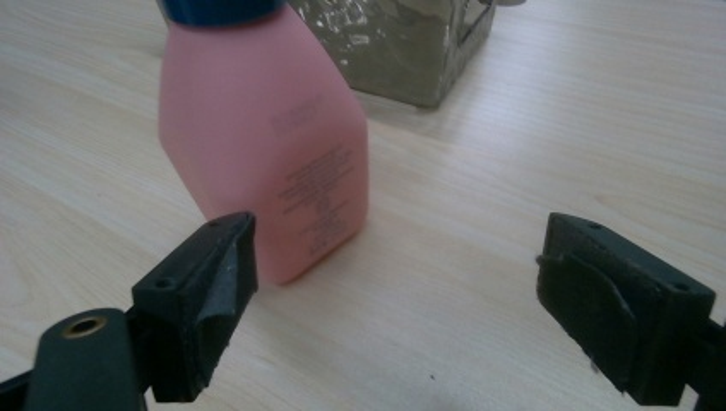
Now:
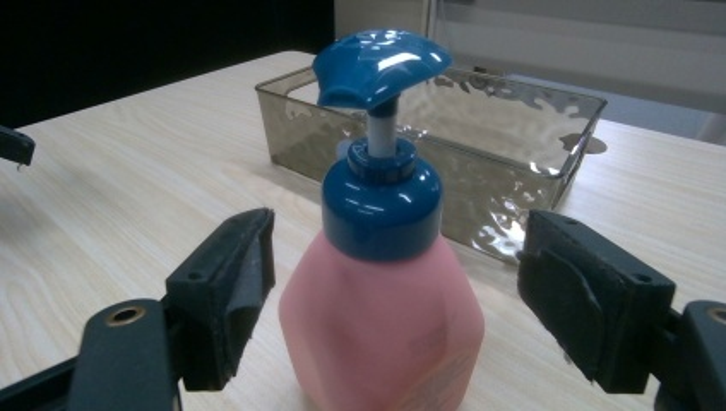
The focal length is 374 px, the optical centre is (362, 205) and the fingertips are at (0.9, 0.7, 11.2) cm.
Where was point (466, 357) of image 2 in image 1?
[348, 151]
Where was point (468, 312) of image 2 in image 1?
[338, 99]
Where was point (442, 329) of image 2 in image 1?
[308, 110]
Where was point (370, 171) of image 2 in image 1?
out of view
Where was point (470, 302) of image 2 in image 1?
[340, 90]
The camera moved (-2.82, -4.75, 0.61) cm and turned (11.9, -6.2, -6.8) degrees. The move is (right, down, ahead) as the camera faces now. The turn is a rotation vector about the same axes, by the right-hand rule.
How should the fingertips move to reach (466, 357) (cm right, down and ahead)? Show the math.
Match in image 1: (348, 151)
Lens distortion: small
Without the rotation = (348, 151) rotated by (-11.9, 6.2, 6.8) degrees = (390, 230)
Shift in y = 230 - 357 = -127 px
Pixels from centre = 230 - 205 = 25 px
Depth = (focal length × move down - pixels from centre × move ahead) / shift = (374 × (-4.75) - 25 × 0.61) / (-127) = (-1776.5 - 15.25) / (-127) = -1791.75 / (-127) = 14.1 cm
Right of the camera = (x - centre x) × depth / focal length = (466 - 362) × 14.1 / 374 = 3.9 cm
Down from the camera = (y - centre y) × depth / focal length = (357 - 205) × 14.1 / 374 = 5.7 cm
From the fingertips = (right, down, depth) - fingertips = (3.9, 5.7, 14.1) - (0.9, 0.7, 11.2) = (3.0, 5.0, 2.9) cm
Between the fingers? no
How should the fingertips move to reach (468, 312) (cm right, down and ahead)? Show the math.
Match in image 1: (338, 99)
Lens distortion: small
Without the rotation = (338, 99) rotated by (-11.9, 6.2, 6.8) degrees = (386, 180)
Shift in y = 180 - 312 = -132 px
Pixels from centre = 180 - 205 = -25 px
Depth = (focal length × move down - pixels from centre × move ahead) / shift = (374 × (-4.75) - (-25) × 0.61) / (-132) = (-1776.5 - (-15.25)) / (-132) = -1761.25 / (-132) = 13.3 cm
Right of the camera = (x - centre x) × depth / focal length = (468 - 362) × 13.3 / 374 = 3.8 cm
Down from the camera = (y - centre y) × depth / focal length = (312 - 205) × 13.3 / 374 = 3.8 cm
From the fingertips = (right, down, depth) - fingertips = (3.8, 3.8, 13.3) - (0.9, 0.7, 11.2) = (2.9, 3.1, 2.1) cm
Between the fingers? no
